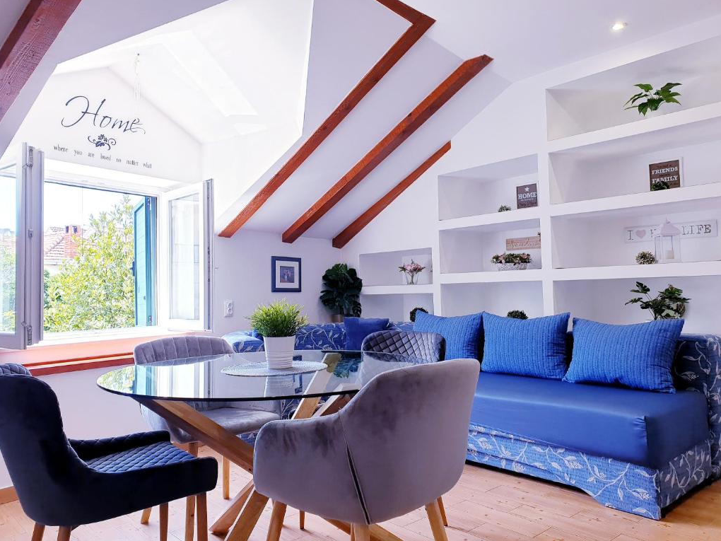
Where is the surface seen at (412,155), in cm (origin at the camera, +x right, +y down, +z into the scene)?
(46, -101, 485)

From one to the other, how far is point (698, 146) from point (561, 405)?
7.35 feet

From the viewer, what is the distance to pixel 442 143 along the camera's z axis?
4.84 meters

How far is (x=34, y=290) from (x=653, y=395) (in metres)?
3.34

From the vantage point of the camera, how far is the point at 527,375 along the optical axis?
3.61m

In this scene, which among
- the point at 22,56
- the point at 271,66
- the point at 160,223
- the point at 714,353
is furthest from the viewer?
the point at 160,223

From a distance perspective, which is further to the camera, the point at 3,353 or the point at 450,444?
the point at 3,353

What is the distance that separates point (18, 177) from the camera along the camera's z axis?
3008 mm

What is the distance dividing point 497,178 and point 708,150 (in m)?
1.67

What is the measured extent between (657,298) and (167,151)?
12.5 ft

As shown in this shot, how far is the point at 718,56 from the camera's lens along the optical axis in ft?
11.4

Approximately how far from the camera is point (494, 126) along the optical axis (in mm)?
4445

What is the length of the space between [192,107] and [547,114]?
105 inches

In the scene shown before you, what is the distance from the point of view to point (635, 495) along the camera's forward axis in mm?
2581

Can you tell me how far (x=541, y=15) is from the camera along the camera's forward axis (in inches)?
130

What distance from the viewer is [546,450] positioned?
2.96 meters

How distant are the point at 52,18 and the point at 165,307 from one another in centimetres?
280

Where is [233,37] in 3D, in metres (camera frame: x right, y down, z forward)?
(-0.81, -1.48, 3.49)

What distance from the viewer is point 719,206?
144 inches

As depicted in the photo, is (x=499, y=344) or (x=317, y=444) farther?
(x=499, y=344)

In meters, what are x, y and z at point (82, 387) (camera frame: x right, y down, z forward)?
(-1.73, 0.73, 3.41)

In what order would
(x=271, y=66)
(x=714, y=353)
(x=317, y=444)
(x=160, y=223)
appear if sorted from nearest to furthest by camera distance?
(x=317, y=444) < (x=714, y=353) < (x=271, y=66) < (x=160, y=223)

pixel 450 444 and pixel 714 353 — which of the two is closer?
pixel 450 444
